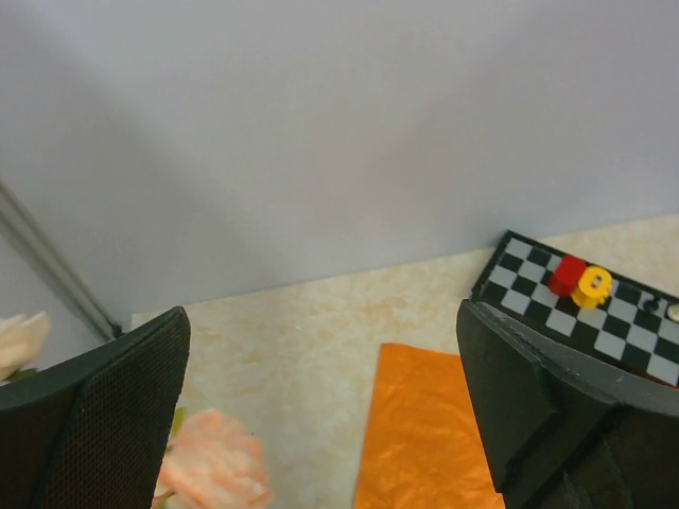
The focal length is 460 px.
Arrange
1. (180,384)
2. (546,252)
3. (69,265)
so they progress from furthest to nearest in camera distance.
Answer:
(546,252) → (69,265) → (180,384)

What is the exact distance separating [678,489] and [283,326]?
73.0 cm

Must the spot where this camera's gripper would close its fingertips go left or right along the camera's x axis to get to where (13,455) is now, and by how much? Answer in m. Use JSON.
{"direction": "left", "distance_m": 0.042}

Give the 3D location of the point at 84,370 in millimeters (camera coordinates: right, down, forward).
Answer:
(-51, 23, 89)

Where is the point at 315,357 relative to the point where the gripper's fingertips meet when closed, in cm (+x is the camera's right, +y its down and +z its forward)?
(-3.5, 14.6, 58.4)

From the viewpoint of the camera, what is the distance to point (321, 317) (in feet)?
2.56

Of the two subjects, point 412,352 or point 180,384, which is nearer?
point 180,384

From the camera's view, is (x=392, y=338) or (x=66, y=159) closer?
(x=66, y=159)

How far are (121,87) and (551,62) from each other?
1.723 feet

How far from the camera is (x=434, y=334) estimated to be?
749 millimetres

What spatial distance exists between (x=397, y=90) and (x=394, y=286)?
13.98 inches

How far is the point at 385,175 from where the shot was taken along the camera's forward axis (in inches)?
26.82

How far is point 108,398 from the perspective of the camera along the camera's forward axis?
0.09m

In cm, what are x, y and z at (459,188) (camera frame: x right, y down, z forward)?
(19.0, -10.5, 73.1)

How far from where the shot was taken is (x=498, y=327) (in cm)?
12.1

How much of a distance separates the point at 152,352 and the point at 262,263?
668mm

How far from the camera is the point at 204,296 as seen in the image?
2.660 ft

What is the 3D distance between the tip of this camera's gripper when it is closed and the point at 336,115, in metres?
0.48

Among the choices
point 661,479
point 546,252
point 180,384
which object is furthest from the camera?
point 546,252

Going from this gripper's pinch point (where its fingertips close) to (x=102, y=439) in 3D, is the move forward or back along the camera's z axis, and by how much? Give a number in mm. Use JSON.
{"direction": "back", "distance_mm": 61}

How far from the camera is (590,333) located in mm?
694

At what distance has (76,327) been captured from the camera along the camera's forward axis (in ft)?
2.35

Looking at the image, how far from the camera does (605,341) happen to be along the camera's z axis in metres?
0.68

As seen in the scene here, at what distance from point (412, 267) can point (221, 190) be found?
0.38 m

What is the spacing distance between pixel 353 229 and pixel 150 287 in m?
0.36

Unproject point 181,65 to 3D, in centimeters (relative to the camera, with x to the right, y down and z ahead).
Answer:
(-17.3, -20.8, 49.8)
